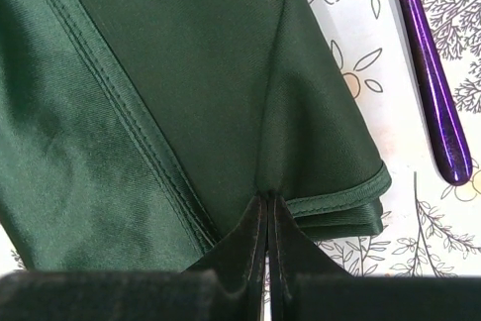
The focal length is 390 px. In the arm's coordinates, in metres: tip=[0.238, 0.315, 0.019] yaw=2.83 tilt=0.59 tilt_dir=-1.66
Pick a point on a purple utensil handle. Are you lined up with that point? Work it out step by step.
Purple utensil handle: pixel (446, 137)
Where the gripper would land: (270, 200)
Offset right in the image ~ 0.062 m
Offset up in the image ~ 0.029 m
Image right, in the arm's axes = (cos(yaw), sin(yaw)) = (cos(2.83), sin(2.83)) = (-0.952, 0.307)
Image up, in the arm's axes = (-sin(yaw), cos(yaw)) = (-0.307, -0.952)
Move = offset right * image right + offset up * image up = 0.062 * (-0.952, 0.307) + 0.029 * (-0.307, -0.952) = (-0.068, -0.009) m
Goal = tip + move = (0.238, 0.315) + (-0.068, -0.009) = (0.170, 0.306) m
Length of the move = sqrt((-0.068)**2 + (-0.009)**2) = 0.069 m
Lined up (within 0.02 m)? 0.069 >= 0.02, so no
